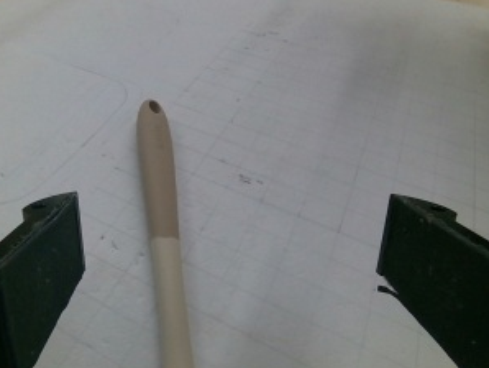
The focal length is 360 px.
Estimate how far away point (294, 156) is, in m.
0.24
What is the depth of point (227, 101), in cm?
28.3
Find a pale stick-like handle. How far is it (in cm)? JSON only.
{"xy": [155, 148], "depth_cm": 23.1}
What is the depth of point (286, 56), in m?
0.33
